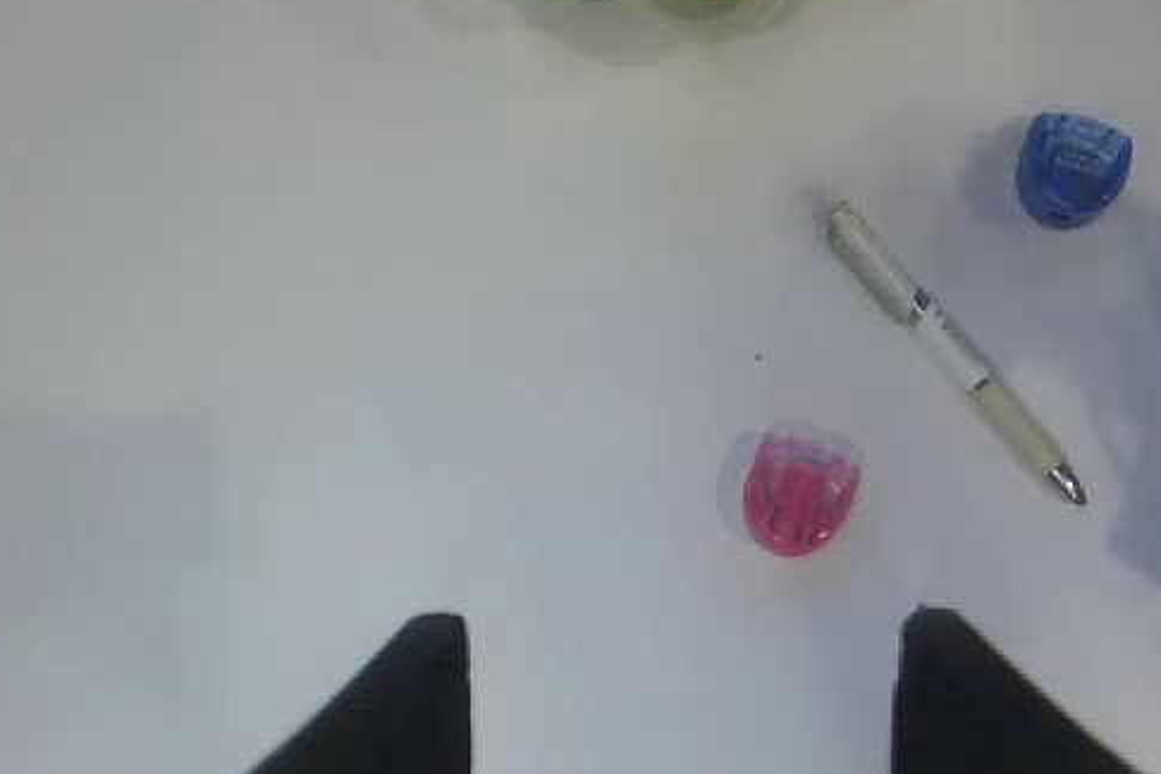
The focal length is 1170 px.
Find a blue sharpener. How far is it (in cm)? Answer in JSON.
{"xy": [1076, 156], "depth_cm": 43.0}
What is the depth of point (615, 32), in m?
0.46
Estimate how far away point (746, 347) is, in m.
0.43
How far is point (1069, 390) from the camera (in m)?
0.43
